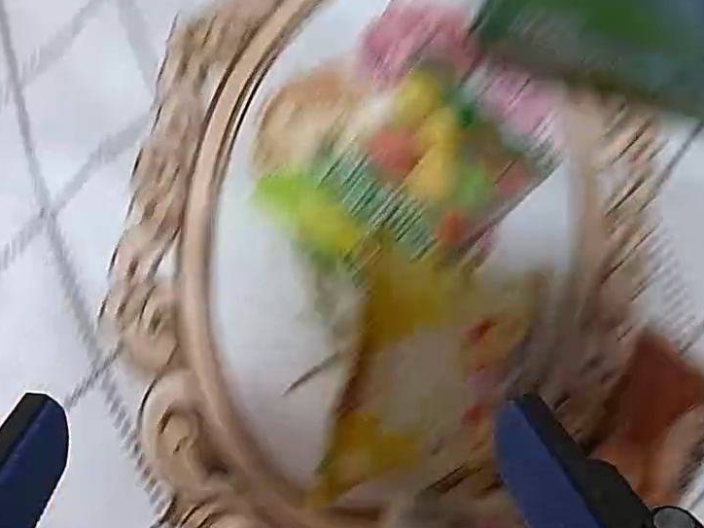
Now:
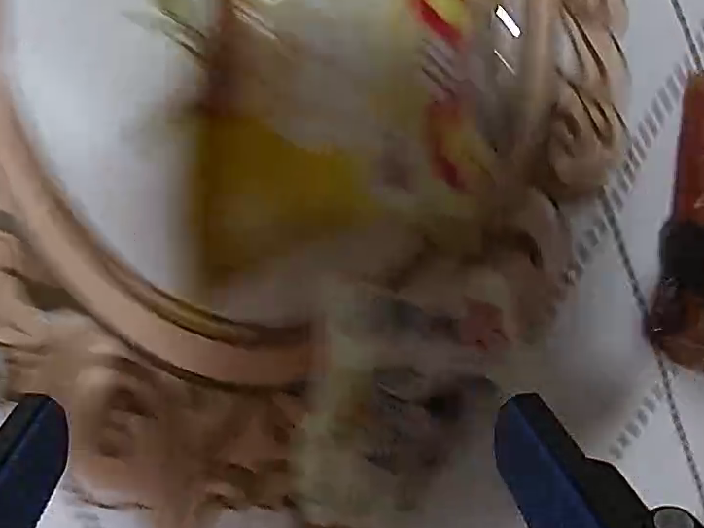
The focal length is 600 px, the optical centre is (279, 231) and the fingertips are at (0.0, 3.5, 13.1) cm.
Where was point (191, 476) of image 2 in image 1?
out of view
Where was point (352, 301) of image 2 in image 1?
[407, 501]
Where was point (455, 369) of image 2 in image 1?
out of view
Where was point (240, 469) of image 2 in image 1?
out of view
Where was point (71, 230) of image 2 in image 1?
[237, 429]
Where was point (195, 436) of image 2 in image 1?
out of view
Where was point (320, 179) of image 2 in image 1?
[396, 446]
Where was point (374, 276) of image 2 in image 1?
[424, 490]
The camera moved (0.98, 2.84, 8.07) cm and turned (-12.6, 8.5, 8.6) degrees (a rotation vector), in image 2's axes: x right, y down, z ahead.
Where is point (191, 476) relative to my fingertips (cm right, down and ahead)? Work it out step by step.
Match in image 1: out of view, so can't triangulate
Estimated depth ≈ 14.4 cm
Right of the camera ≈ -2.3 cm
Down from the camera ≈ 6.3 cm
From the fingertips = (right, down, depth) - fingertips = (-2.3, 6.3, 14.4) - (0.0, 3.5, 13.1) = (-2.3, 2.8, 1.3) cm
Would the fingertips close on that exact spot? no
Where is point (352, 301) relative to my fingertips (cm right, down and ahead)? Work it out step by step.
Match in image 1: (407, 501)
Lens distortion: too large to triangulate
Estimated depth ≈ 13.7 cm
Right of the camera = (x - centre x) * depth / focal length = (352 - 279) * 13.7 / 600 = 1.7 cm
Down from the camera = (y - centre y) * depth / focal length = (301 - 231) * 13.7 / 600 = 1.6 cm
From the fingertips = (right, down, depth) - fingertips = (1.7, 1.6, 13.7) - (0.0, 3.5, 13.1) = (1.7, -1.9, 0.6) cm
Would the fingertips close on that exact spot? maybe
